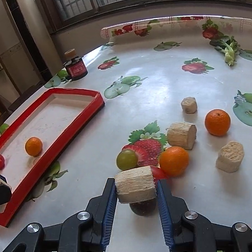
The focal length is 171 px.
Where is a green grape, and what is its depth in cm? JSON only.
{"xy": [127, 159], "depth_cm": 20.2}
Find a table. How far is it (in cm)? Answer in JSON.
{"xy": [186, 87], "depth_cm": 30.5}
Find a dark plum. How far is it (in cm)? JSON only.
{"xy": [143, 206], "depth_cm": 15.8}
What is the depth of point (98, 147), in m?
0.255
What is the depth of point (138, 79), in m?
0.365
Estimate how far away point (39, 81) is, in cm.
191.7
